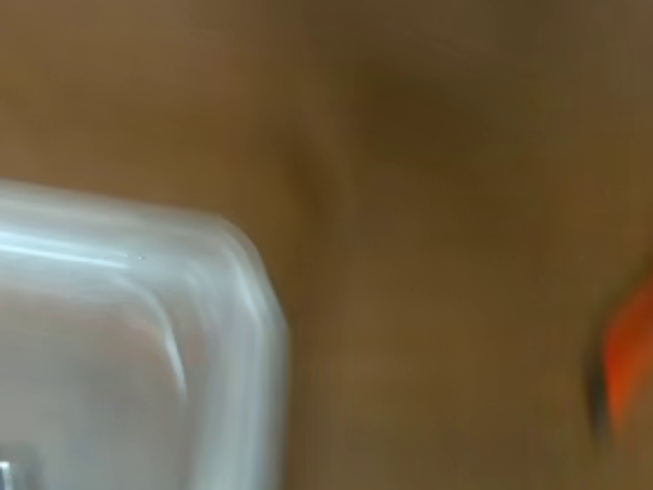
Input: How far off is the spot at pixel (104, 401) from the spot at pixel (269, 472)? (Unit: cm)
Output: 7.6
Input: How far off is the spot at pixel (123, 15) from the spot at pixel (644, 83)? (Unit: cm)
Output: 25.1
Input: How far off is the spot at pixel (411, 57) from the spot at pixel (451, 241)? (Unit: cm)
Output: 8.7
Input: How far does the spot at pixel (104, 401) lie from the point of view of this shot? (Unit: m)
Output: 0.318
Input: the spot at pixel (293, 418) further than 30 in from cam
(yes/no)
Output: no
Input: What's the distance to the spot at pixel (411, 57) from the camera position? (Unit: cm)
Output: 35.8
